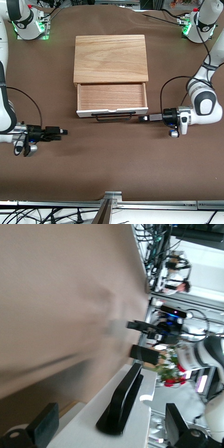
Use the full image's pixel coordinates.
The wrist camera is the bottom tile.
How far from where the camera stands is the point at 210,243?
87.7 cm

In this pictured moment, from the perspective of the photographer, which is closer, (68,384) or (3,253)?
(3,253)

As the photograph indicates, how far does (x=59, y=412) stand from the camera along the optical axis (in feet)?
1.38

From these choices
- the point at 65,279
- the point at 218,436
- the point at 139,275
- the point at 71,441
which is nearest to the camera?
the point at 71,441

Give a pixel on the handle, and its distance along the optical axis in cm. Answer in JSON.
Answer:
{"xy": [121, 399], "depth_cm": 21.5}

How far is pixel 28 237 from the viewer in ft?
0.69

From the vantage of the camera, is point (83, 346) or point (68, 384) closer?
point (68, 384)

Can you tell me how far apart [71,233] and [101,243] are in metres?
0.12

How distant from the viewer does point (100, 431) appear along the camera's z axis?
7.81 inches

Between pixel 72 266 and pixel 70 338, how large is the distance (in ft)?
0.46

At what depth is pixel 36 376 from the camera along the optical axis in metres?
0.30

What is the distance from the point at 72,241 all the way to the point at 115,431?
0.28 meters

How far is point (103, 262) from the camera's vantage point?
1.401 ft

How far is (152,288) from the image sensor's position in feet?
4.69

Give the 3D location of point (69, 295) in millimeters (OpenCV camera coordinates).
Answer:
(-75, -70, 325)

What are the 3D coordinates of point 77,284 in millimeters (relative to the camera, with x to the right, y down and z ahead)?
(-64, -95, 340)

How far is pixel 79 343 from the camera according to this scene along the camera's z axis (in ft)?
1.39

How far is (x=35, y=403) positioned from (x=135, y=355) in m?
0.97
